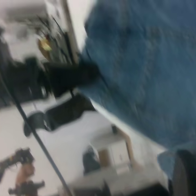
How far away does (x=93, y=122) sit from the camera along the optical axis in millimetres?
3714

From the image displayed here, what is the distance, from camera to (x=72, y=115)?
2.40 meters

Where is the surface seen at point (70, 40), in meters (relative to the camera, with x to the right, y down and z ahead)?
(-0.183, -0.392, 1.692)

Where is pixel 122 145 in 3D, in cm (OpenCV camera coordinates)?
(34.1, 66.3, 347.5)

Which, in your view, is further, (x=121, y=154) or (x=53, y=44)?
(x=121, y=154)

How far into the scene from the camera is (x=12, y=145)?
3.23 meters

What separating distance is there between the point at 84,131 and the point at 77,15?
2971mm

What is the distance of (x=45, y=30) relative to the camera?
2.59 metres

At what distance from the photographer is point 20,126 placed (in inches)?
130.96

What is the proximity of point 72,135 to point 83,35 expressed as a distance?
2917mm

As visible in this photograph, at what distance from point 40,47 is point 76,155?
1.64 meters

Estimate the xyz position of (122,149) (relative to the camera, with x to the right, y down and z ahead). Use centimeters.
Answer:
(34.2, 72.3, 348.7)

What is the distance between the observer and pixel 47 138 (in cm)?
351.8

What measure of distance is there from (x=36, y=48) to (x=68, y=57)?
2148 millimetres

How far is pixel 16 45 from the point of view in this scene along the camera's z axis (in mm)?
3633

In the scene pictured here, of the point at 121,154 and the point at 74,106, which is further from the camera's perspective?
the point at 121,154

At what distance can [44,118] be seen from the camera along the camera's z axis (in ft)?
7.59

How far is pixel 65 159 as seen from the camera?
11.926 ft

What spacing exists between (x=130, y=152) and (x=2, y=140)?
1736 millimetres

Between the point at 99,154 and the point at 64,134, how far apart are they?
0.59 meters
